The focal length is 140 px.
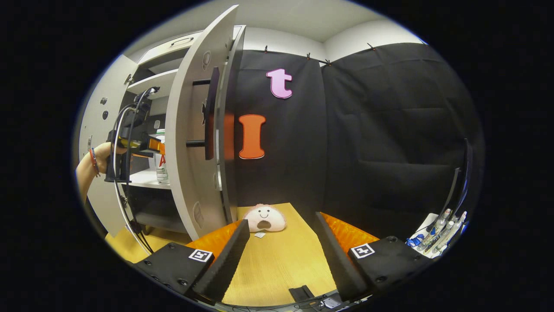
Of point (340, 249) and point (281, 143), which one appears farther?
point (281, 143)

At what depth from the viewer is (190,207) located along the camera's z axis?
157mm

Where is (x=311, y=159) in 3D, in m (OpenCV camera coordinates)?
(0.252, 0.002, 1.001)

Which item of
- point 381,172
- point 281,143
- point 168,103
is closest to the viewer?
point 168,103

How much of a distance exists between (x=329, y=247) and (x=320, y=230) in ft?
0.110

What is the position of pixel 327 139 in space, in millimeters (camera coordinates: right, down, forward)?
(389, -177, 1014)

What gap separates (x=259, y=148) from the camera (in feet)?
2.981

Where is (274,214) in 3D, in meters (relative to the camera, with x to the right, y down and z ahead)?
(-0.015, 0.306, 0.633)

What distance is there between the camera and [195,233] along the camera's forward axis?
151mm

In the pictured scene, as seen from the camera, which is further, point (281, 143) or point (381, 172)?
point (281, 143)

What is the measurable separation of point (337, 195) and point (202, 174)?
967 mm

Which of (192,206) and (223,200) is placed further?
(223,200)

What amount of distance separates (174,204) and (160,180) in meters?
0.337

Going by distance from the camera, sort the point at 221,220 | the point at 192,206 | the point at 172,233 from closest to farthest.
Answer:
the point at 192,206 → the point at 221,220 → the point at 172,233

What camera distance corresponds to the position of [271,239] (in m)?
0.578

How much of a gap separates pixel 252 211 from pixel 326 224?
59.4cm

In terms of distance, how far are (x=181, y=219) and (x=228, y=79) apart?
442 millimetres

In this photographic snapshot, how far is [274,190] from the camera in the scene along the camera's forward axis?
3.191 ft

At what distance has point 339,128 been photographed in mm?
916

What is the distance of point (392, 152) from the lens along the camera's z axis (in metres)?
0.595

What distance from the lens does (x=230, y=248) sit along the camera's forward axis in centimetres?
8.2

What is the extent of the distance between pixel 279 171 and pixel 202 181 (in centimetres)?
74.4

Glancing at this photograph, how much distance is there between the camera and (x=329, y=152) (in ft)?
3.307
